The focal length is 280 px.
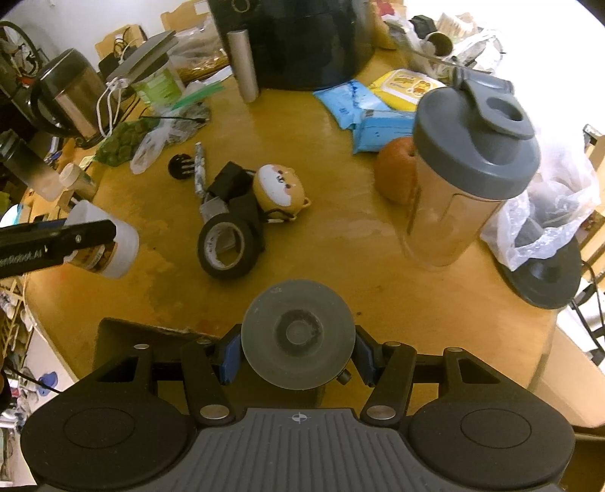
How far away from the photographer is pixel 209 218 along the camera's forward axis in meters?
0.334

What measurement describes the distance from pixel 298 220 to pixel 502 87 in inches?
10.12

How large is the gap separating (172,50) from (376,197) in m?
0.643

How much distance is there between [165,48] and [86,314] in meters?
0.512

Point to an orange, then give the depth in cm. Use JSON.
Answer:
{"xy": [397, 170], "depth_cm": 27.1}

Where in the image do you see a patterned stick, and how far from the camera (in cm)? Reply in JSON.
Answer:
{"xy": [199, 167], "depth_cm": 37.0}

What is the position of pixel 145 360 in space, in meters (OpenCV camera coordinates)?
(-0.049, 0.031, 0.077)

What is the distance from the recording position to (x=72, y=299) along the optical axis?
356 millimetres

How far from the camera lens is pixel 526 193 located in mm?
221

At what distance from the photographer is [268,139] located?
396mm

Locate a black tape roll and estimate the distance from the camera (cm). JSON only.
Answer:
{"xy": [227, 246], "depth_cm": 32.4}

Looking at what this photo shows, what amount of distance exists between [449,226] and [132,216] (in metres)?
0.429

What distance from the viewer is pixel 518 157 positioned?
0.117m

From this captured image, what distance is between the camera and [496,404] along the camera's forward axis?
0.051 metres

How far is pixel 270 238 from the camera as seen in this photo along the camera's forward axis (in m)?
0.328

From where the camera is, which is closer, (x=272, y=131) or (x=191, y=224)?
(x=191, y=224)

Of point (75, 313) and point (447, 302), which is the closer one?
point (447, 302)

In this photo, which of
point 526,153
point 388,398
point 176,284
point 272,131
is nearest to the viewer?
point 388,398

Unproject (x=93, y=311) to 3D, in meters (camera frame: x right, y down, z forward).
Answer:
(-0.307, 0.072, 0.338)

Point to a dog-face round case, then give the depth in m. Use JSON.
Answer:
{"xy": [278, 187], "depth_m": 0.298}

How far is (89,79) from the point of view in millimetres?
417

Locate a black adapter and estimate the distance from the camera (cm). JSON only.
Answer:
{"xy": [231, 182], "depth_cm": 32.6}

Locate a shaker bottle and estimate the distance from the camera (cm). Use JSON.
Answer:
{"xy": [465, 167], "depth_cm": 13.0}
